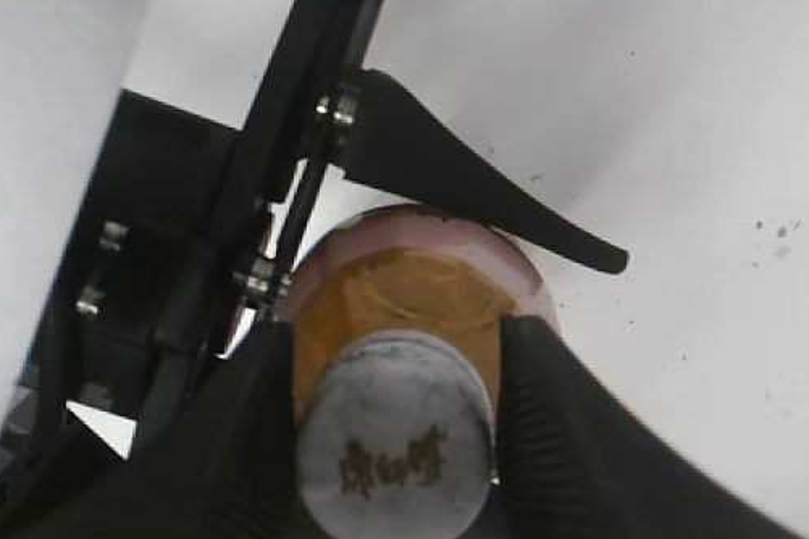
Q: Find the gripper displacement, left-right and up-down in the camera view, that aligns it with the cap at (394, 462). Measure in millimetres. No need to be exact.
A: left 1 millimetre / down 3 millimetres
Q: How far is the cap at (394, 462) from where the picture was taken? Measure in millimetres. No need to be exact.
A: around 110 millimetres
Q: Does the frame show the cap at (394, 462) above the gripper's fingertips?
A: no
